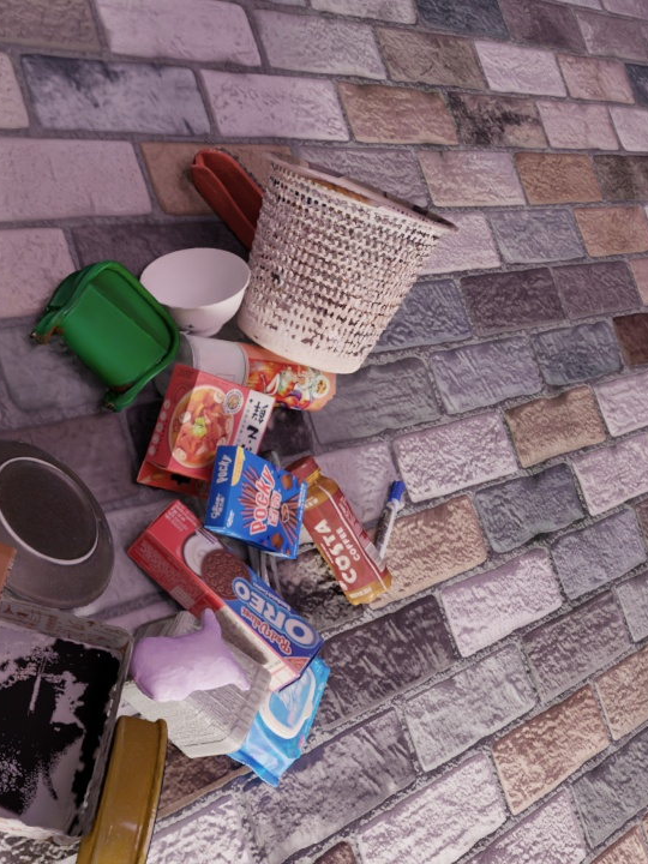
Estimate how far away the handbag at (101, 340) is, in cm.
110.9
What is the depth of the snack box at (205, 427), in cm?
112.3
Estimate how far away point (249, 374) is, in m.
1.178
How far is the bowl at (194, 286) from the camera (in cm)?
118.9
